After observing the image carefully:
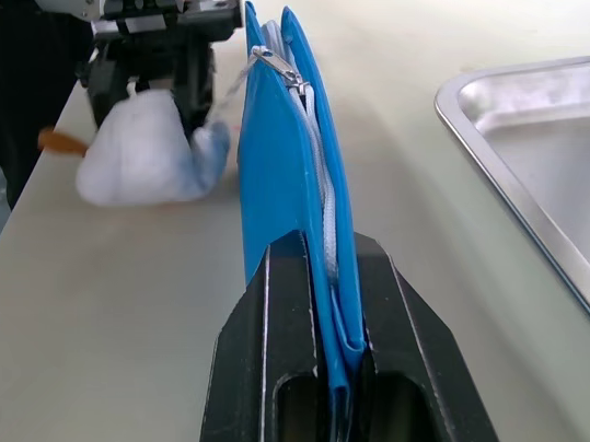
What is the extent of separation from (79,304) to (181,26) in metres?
0.14

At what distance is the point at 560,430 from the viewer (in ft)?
0.43

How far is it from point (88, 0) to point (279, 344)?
29.8 cm

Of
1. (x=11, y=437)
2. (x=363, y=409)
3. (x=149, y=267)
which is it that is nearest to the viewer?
(x=363, y=409)

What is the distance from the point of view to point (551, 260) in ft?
0.58

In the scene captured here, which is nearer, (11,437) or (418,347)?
(418,347)

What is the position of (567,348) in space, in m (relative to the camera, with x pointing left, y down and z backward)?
(-0.093, 0.044, -0.151)

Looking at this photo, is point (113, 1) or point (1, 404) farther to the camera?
point (113, 1)

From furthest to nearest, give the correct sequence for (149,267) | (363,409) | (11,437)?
(149,267), (11,437), (363,409)

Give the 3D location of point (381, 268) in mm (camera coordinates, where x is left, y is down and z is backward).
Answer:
(-15, 8, -75)

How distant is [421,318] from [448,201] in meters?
0.16

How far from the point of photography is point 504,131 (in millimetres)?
248

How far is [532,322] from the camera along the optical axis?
6.27 inches

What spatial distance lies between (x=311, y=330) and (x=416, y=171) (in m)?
0.19

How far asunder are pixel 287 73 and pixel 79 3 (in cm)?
22.7

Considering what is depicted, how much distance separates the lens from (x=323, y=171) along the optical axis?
3.71 inches

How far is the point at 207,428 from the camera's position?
0.06 meters

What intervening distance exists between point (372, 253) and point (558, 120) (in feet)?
0.74

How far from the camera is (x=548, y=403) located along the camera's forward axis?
13.7 centimetres

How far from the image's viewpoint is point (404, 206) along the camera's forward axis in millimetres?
211

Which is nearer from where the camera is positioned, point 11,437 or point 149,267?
point 11,437

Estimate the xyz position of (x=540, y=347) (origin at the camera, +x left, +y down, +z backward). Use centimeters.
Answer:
(-8.4, 4.3, -15.2)

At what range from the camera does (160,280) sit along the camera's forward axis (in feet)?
0.60
